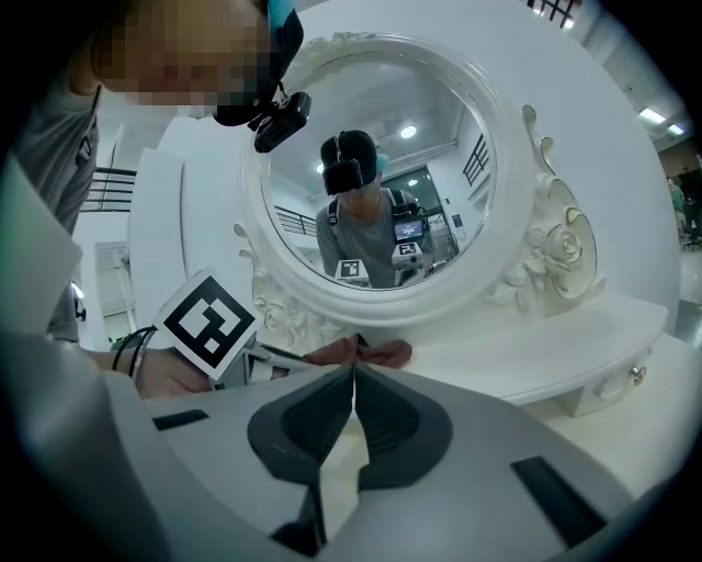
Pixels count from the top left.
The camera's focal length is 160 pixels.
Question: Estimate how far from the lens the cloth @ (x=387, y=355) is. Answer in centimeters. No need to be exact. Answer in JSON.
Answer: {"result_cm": 22}

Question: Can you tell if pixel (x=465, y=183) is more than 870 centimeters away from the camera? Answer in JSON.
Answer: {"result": false}

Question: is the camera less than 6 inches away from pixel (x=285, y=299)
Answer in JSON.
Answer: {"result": false}

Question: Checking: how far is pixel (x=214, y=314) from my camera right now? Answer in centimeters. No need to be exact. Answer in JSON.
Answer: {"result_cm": 10}

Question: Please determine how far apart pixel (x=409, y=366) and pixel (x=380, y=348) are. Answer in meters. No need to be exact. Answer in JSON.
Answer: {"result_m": 0.05}

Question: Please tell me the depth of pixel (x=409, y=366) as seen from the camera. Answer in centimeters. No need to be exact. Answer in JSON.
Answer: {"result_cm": 21}

